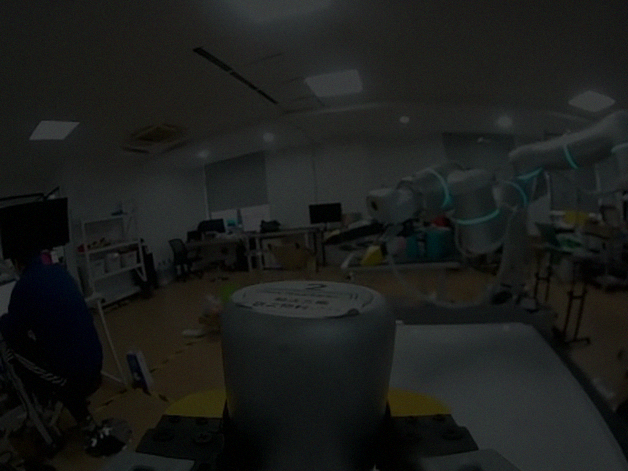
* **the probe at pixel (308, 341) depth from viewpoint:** 0.2 feet
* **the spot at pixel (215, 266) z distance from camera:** 18.0 feet
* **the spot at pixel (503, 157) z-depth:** 14.0 feet
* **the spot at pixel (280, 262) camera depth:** 12.6 feet
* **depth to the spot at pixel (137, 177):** 14.6 feet
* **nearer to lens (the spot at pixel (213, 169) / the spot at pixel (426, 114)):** The spot at pixel (426, 114)
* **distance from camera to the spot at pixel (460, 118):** 13.2 feet
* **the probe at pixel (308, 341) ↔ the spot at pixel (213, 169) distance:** 20.3 feet
